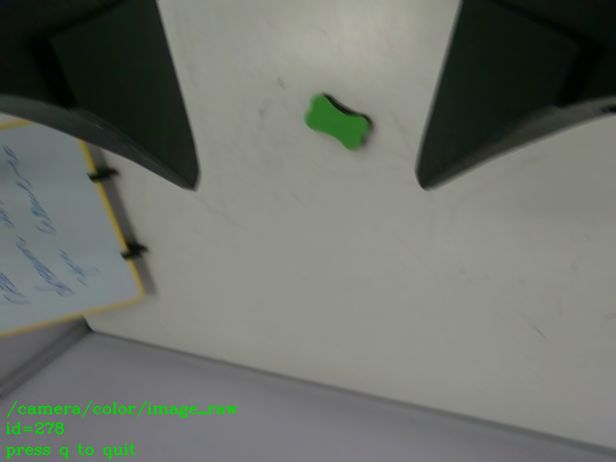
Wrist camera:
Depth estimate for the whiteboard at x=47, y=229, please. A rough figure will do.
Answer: about 62 centimeters
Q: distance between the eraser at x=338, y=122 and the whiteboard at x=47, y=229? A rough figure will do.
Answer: about 52 centimeters
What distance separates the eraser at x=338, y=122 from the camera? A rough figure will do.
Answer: about 42 centimeters
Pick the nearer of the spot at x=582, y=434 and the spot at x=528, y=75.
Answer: the spot at x=528, y=75
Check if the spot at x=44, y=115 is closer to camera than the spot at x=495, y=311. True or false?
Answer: true
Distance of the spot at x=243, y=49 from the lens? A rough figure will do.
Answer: about 45 centimeters
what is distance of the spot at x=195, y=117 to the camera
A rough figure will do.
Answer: about 52 centimeters
